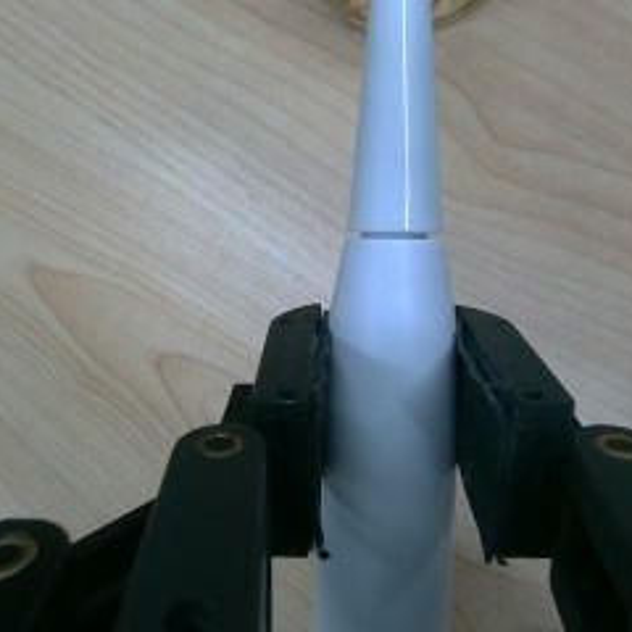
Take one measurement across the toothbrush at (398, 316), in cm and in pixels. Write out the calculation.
Actual span ≈ 2.1 cm
Opposite edges: (329, 314), (453, 319)
Apparent span = √((453 - 329)² + (319 - 314)²) = 124 px
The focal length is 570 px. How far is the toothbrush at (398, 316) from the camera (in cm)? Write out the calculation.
Distance = focal length × actual span / apparent span = 570 × 2.1 / 124 = 9.7 cm
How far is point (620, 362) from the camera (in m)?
0.162
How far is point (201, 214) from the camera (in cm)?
18.8
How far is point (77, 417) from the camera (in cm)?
17.3
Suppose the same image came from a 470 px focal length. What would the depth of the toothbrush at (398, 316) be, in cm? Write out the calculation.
Distance = focal length × actual span / apparent span = 470 × 2.1 / 124 = 8.0 cm
